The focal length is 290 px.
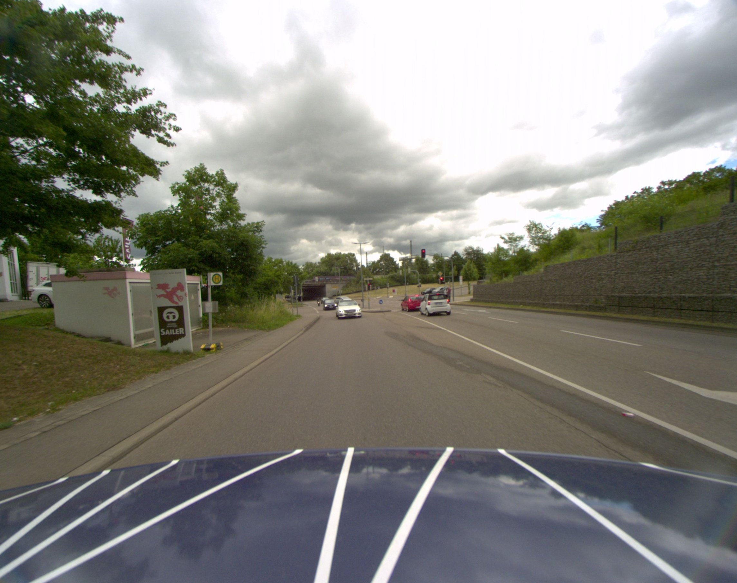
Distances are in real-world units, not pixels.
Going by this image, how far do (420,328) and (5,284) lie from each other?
27.4 meters

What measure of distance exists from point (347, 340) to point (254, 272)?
9.56 meters

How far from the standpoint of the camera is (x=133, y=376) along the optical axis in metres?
6.05

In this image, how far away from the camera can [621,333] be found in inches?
417

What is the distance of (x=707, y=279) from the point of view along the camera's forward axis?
1060 cm

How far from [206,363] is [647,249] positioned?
1735 cm

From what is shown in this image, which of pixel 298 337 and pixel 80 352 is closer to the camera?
pixel 80 352

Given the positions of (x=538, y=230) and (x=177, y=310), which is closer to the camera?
(x=177, y=310)

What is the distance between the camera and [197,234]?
1613cm

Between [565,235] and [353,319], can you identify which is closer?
[353,319]

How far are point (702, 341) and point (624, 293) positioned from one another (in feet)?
19.1

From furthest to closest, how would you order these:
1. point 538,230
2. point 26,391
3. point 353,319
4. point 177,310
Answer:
point 538,230, point 353,319, point 177,310, point 26,391

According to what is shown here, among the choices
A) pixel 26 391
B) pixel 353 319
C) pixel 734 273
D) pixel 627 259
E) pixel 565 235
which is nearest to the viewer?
pixel 26 391

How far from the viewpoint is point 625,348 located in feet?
27.2

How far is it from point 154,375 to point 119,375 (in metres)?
0.63

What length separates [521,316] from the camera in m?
17.5

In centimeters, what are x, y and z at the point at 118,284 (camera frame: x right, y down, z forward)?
(-849, -24, 941)

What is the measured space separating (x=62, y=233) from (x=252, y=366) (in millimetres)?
4704

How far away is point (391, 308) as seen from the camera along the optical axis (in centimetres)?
3461

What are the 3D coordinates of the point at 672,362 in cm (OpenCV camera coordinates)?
(643, 153, 660)

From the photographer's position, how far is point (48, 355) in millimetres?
5653

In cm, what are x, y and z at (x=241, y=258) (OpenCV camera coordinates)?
(-730, -186, 1635)

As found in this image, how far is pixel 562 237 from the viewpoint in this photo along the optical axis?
2582cm
